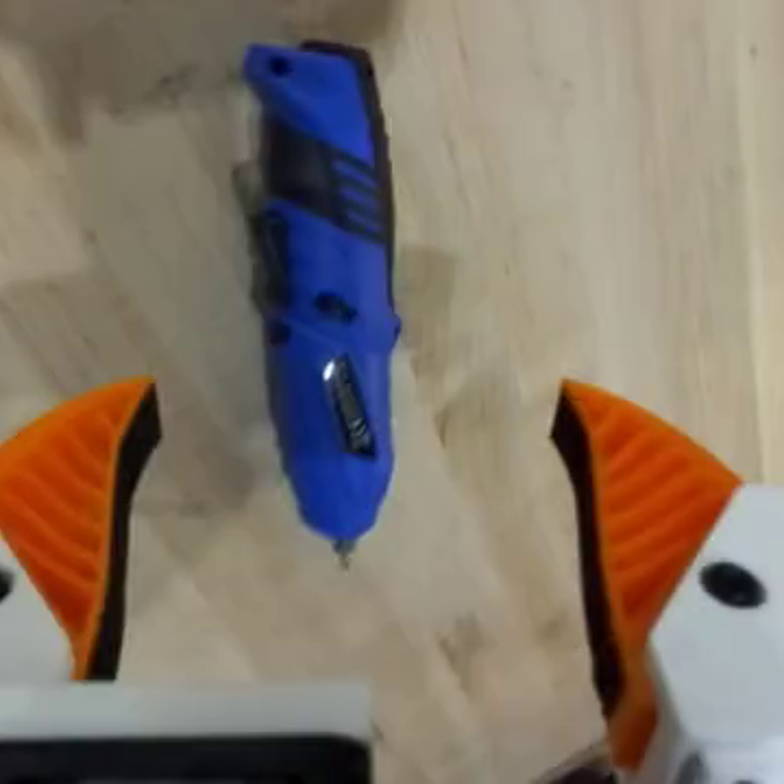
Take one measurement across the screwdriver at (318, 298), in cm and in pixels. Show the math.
Actual size ≈ 5.1 cm
Edges: (257, 303), (392, 294)
Apparent size = √((392 − 257)² + (303 − 294)²) = 135 px
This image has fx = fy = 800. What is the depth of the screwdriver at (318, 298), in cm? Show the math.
Depth = focal length × actual size / apparent size = 800 × 5.1 / 135 = 30.2 cm
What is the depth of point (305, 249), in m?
0.281
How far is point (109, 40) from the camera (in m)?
0.261
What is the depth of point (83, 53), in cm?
26.0
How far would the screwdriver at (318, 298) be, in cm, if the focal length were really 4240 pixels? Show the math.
Depth = focal length × actual size / apparent size = 4240 × 5.1 / 135 = 160.2 cm
